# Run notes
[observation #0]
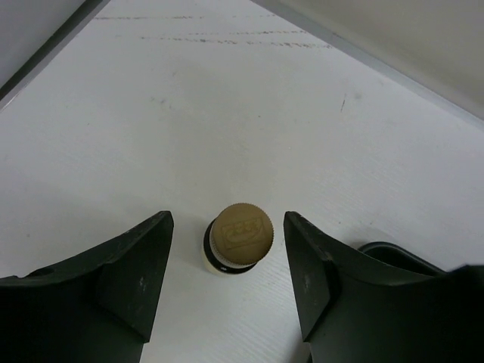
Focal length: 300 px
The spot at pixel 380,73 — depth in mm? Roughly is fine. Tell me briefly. 353mm or so.
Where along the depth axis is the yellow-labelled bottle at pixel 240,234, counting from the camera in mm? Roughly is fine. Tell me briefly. Depth: 130mm.
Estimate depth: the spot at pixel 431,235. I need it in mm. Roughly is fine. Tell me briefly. Approximately 302mm.
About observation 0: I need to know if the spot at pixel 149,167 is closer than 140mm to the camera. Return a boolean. false
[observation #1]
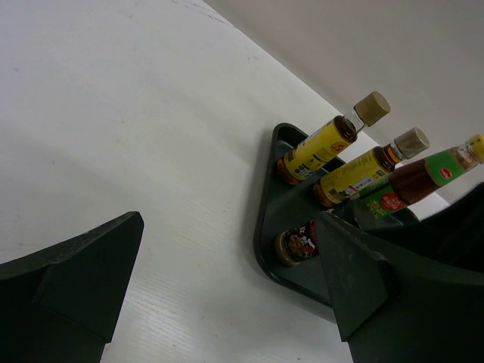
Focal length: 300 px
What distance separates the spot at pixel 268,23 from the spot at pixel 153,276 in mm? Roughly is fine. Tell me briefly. 508mm
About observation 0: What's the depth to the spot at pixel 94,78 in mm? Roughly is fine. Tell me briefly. 310mm from the camera.
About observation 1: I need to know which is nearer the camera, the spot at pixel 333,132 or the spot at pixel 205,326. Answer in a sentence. That would be the spot at pixel 205,326.
